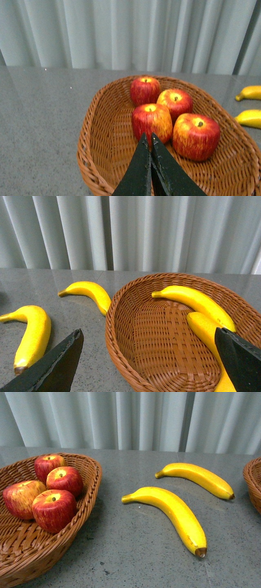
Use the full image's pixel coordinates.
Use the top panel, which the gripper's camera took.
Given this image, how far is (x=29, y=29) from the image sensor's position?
2.049 feet

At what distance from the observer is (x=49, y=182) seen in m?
0.235

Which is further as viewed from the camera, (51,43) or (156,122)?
(51,43)

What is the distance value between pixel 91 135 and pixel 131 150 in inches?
3.03

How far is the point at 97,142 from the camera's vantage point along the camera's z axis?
243 millimetres

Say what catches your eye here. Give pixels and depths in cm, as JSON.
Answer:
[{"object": "basket", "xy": [88, 122], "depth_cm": 25.5}]

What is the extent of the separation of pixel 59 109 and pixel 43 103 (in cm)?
6.0

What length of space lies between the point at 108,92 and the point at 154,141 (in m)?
0.286

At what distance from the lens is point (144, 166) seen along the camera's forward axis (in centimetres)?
6.7

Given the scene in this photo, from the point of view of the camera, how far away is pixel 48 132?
330 millimetres

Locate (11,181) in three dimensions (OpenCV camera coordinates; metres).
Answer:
(-0.174, 0.118, 0.237)

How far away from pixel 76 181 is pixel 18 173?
0.094 m

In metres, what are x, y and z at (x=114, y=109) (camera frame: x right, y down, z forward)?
(-0.036, 0.021, 0.364)

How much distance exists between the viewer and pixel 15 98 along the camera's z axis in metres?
0.451

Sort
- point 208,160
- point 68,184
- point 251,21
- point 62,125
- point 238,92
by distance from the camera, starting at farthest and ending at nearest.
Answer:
point 251,21 → point 238,92 → point 62,125 → point 208,160 → point 68,184

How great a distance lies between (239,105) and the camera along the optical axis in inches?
17.14

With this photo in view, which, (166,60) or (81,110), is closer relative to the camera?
(81,110)

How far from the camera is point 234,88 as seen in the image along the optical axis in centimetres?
52.9
